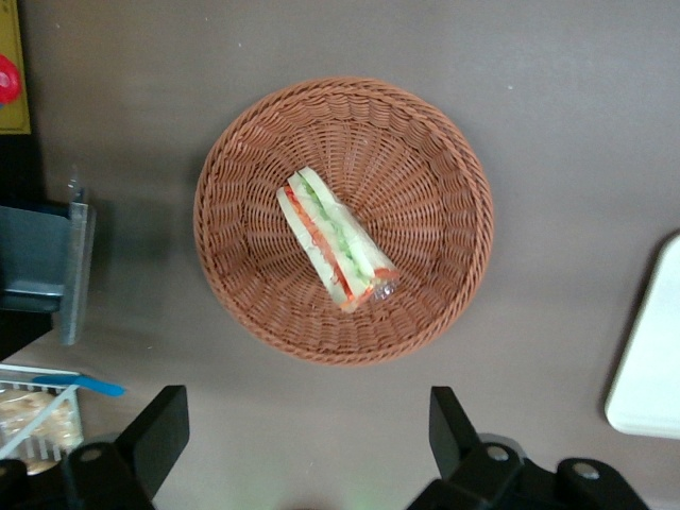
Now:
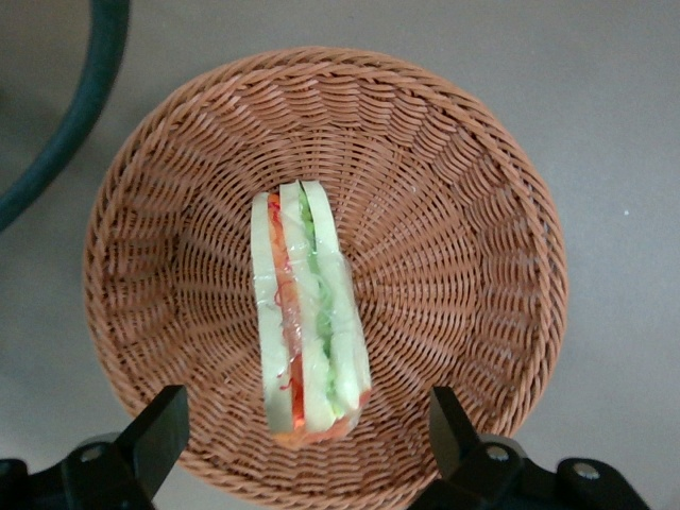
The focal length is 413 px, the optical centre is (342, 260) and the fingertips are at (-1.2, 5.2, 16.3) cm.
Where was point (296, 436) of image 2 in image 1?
[351, 302]
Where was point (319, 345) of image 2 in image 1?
[343, 255]
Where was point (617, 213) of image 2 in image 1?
[504, 90]
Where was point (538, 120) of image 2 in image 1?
[424, 58]
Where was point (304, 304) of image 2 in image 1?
[328, 238]
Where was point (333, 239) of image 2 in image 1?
[329, 196]
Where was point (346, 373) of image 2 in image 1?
[363, 262]
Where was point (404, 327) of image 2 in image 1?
[400, 227]
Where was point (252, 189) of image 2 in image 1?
[273, 188]
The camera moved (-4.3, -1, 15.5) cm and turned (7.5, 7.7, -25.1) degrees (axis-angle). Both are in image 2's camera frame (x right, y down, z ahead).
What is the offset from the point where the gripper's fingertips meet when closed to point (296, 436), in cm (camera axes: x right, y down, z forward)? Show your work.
Same point in image 1: (351, 302)
Lens distortion: small
With the camera's turn undone = (351, 302) rotated by (-7.5, -7.7, 25.1) degrees = (265, 344)
Disparity in y = 344 - 436 = -92 px
Pixels from centre = 344 - 260 = 84 px
Depth = (focal length * move down - pixels from centre * move ahead) / disparity = (413 * (-1) - 84 * 15.5) / (-92) = (-413 - 1302) / (-92) = -1715 / (-92) = 18.6 cm
Right of the camera = (x - centre x) * depth / focal length = (296 - 342) * 18.6 / 413 = -2.1 cm
Down from the camera = (y - centre y) * depth / focal length = (436 - 260) * 18.6 / 413 = 7.9 cm
From the fingertips = (right, down, depth) - fingertips = (-2.1, 7.9, 18.6) - (-1.2, 5.2, 16.3) = (-0.9, 2.7, 2.3) cm
Between the fingers? no
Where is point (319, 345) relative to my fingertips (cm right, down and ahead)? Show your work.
Same point in image 1: (343, 255)
Lens distortion: small
With the camera's turn undone = (343, 255) rotated by (-7.5, -7.7, 25.1) degrees = (279, 297)
Disparity in y = 297 - 345 = -48 px
Pixels from centre = 297 - 260 = 37 px
Depth = (focal length * move down - pixels from centre * move ahead) / disparity = (413 * (-1) - 37 * 15.5) / (-48) = (-413 - 573.5) / (-48) = -986.5 / (-48) = 20.6 cm
Right of the camera = (x - centre x) * depth / focal length = (319 - 342) * 20.6 / 413 = -1.1 cm
Down from the camera = (y - centre y) * depth / focal length = (345 - 260) * 20.6 / 413 = 4.2 cm
From the fingertips = (right, down, depth) - fingertips = (-1.1, 4.2, 20.6) - (-1.2, 5.2, 16.3) = (0.1, -1.0, 4.3) cm
Between the fingers? no
